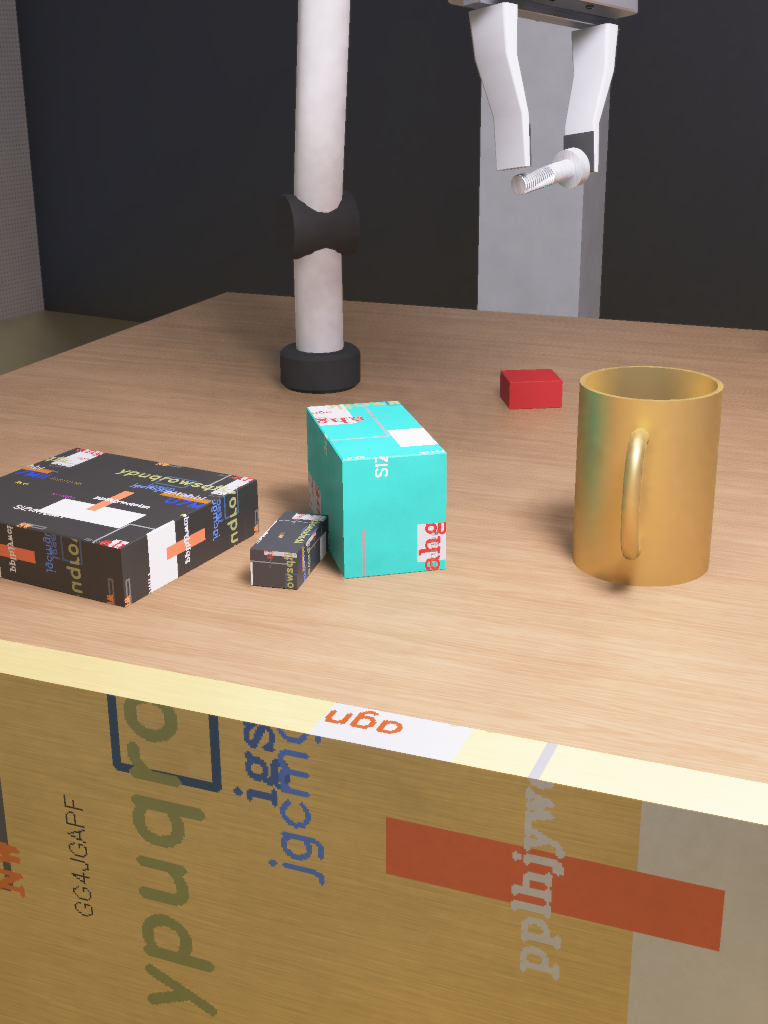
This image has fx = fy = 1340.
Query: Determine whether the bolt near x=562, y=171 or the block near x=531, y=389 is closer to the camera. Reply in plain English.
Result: It's the bolt.
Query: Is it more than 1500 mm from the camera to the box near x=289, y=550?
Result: Nope
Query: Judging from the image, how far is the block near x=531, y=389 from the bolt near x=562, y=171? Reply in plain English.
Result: Roughly 369 mm.
